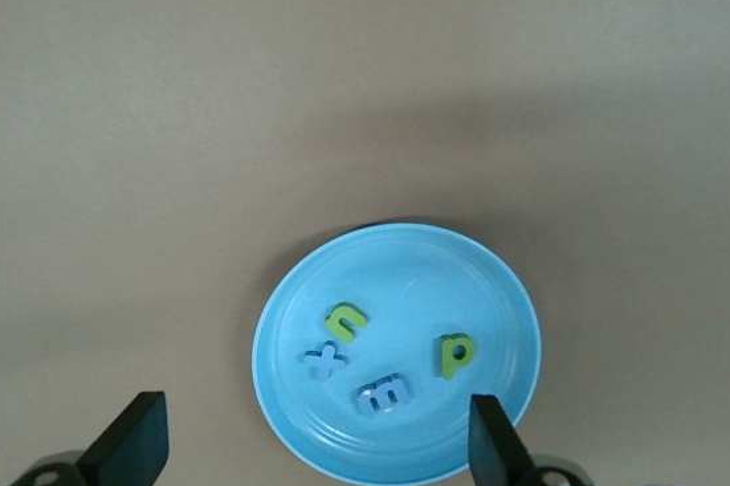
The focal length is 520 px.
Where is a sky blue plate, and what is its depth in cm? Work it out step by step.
Pixel: (432, 322)
Opposite edges: (289, 448), (498, 260)
Apparent size = √((498 - 289)² + (448 - 260)²) = 281 px
Real size ≈ 19.7 cm
Depth = focal length × real size / apparent size = 520 × 19.7 / 281 = 36.5 cm
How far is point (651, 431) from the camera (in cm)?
40.7
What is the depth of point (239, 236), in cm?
35.4
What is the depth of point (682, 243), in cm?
37.2
